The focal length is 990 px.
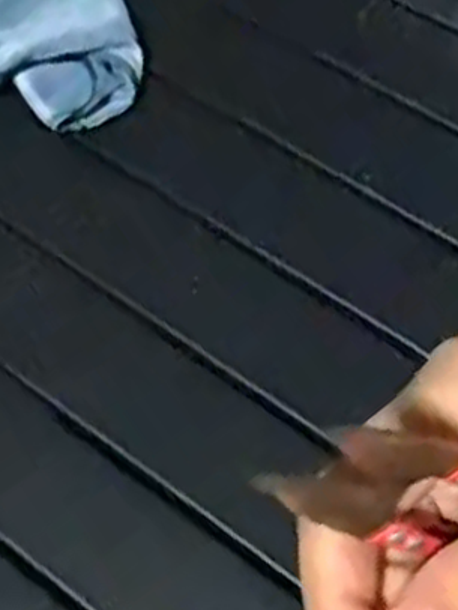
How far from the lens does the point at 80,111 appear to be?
1.617 feet

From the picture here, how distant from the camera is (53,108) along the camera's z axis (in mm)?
496

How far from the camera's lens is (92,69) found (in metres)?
0.507

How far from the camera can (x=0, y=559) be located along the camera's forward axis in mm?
389

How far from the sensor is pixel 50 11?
52.3cm

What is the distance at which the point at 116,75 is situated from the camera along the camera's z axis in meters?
0.506

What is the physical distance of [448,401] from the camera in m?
0.197

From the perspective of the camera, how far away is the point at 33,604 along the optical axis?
382 mm

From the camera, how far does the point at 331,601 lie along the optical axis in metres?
0.187
